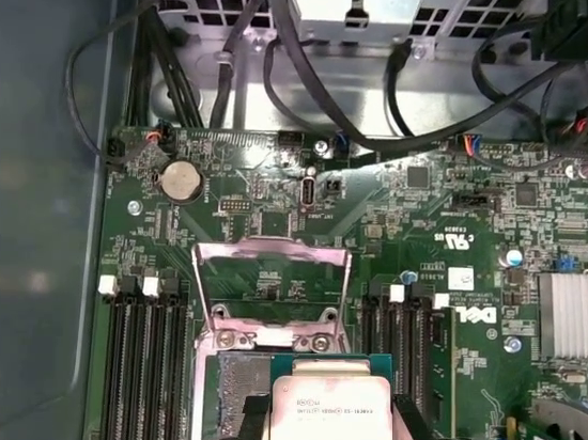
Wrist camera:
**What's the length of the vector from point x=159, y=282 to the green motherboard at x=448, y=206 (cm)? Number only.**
15.0

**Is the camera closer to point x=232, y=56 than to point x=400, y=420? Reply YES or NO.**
NO

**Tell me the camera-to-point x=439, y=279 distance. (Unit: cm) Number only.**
21.4

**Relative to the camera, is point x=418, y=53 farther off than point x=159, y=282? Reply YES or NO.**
YES

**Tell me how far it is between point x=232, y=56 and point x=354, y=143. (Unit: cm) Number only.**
8.9

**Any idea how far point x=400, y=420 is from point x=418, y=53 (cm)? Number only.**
20.2

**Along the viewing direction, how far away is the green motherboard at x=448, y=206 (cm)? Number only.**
22.0

